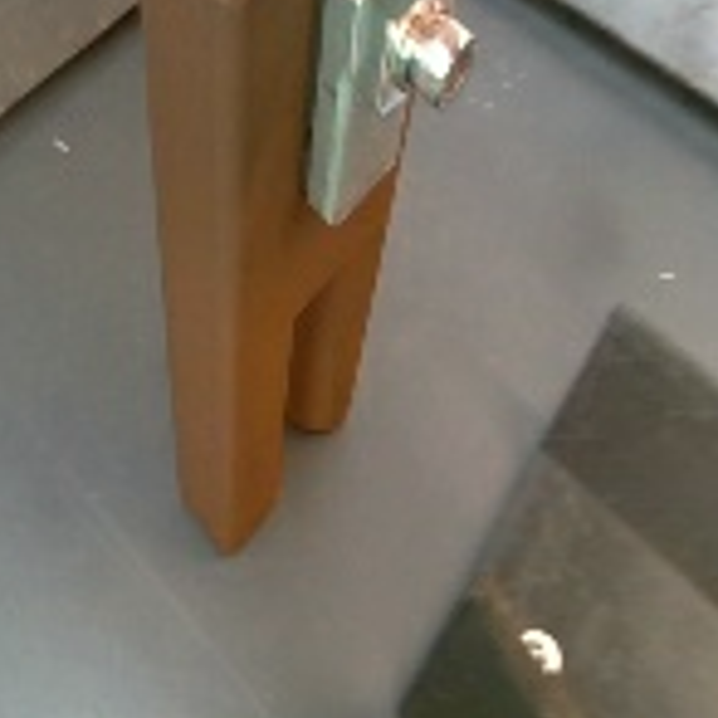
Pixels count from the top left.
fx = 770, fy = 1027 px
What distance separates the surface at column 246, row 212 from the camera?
~14.2 centimeters
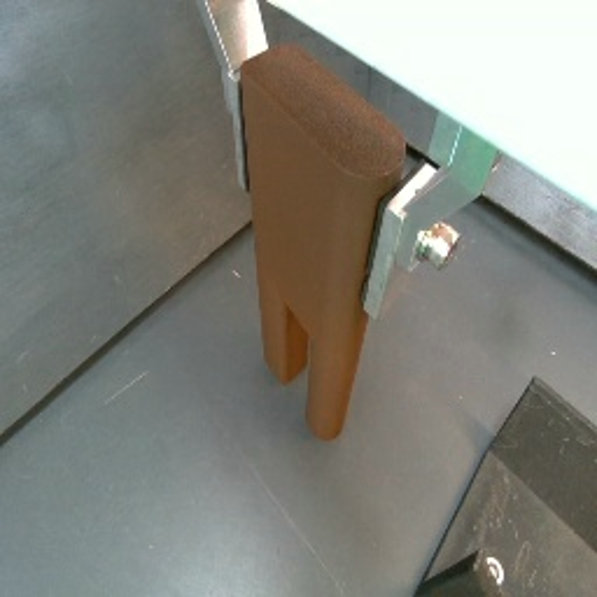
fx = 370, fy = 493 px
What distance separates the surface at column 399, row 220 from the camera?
~10.5 centimeters
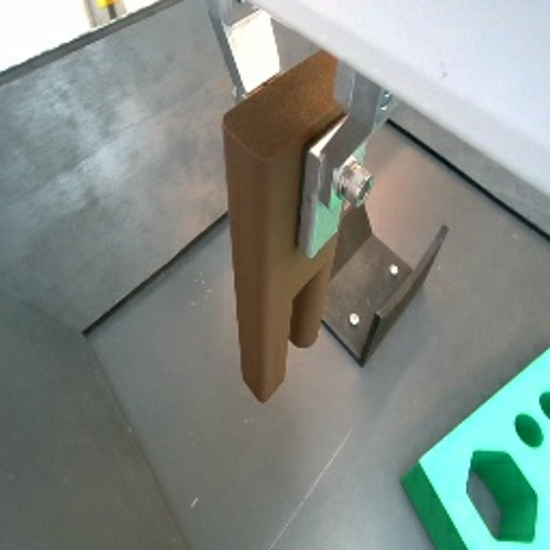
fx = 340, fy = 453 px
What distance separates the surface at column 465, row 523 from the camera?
~24.6 centimeters
